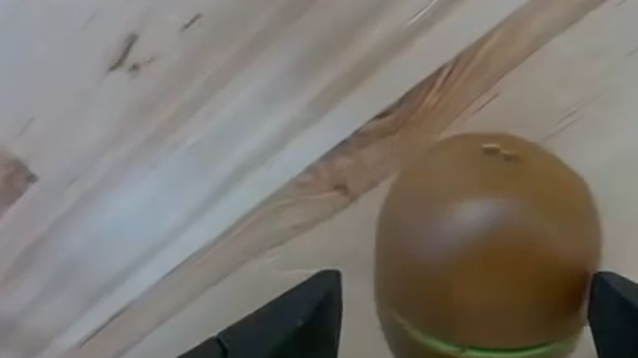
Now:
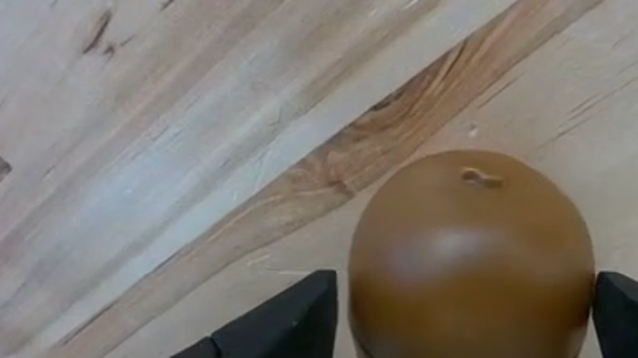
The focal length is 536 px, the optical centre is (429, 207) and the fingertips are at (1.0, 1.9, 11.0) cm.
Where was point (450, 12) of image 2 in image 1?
[443, 32]
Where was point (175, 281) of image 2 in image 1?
[189, 282]
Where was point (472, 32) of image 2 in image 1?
[463, 49]
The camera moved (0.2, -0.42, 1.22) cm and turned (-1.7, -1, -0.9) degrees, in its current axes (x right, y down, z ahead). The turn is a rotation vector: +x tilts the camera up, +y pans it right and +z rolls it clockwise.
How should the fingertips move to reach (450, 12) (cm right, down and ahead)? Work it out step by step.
In image 1: (443, 32)
Lens distortion: small
Without the rotation = (443, 32) rotated by (1.7, 1, 0.9) degrees = (455, 14)
Parallax in x = 455 − 450 = 5 px, too small to triangulate
Depth ≈ 11.3 cm
Right of the camera = (x − centre x) × depth / focal length = (450 − 429) × 11.3 / 536 = 0.4 cm
Down from the camera = (y − centre y) × depth / focal length = (12 − 207) × 11.3 / 536 = -4.1 cm
Offset = (right, down, depth) − fingertips = (0.4, -4.1, 11.3) − (1.0, 1.9, 11.0) = (-0.6, -6.0, 0.3) cm
If I closed now, would that point be between the fingertips? no
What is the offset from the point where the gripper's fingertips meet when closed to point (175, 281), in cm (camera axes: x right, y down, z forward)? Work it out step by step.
In image 1: (189, 282)
Lens distortion: small
Without the rotation = (189, 282) rotated by (1.7, 1, 0.9) degrees = (200, 262)
Parallax in x = 200 − 175 = 25 px
Pixels from centre = 200 − 429 = -229 px
Depth = (focal length × move right − pixels from centre × move ahead) / parallax = (536 × 0.2 − (-229) × 1.22) / 25 = (107.2 − (-279.38)) / 25 = 386.58 / 25 = 15.5 cm
Right of the camera = (x − centre x) × depth / focal length = (175 − 429) × 15.5 / 536 = -7.3 cm
Down from the camera = (y − centre y) × depth / focal length = (281 − 207) × 15.5 / 536 = 2.1 cm
Offset = (right, down, depth) − fingertips = (-7.3, 2.1, 15.5) − (1.0, 1.9, 11.0) = (-8.3, 0.2, 4.5) cm
If I closed now, would that point be between the fingertips? no
